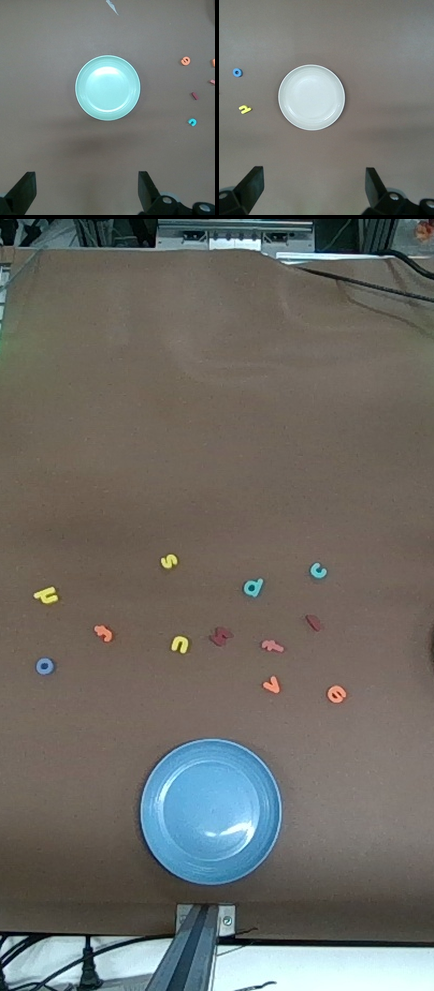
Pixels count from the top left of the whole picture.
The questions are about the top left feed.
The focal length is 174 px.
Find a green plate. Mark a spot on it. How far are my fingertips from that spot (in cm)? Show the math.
Where the fingertips would meet: pixel (87, 174), depth ≈ 16.4 cm
Green plate: pixel (108, 87), depth ≈ 54.5 cm
Ahead = object depth - fingertip depth = 54.5 - 16.4 = 38.1 cm
Right of the fingertips ≈ 4.2 cm
Down from the fingertips ≈ -13.1 cm
Total distance = √(ahead² + right² + down²) = √(38.1² + 4.2² + (-13.1)²) = 40.5 cm
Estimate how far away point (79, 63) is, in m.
0.54
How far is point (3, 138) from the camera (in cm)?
57.3
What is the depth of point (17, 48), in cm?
52.8
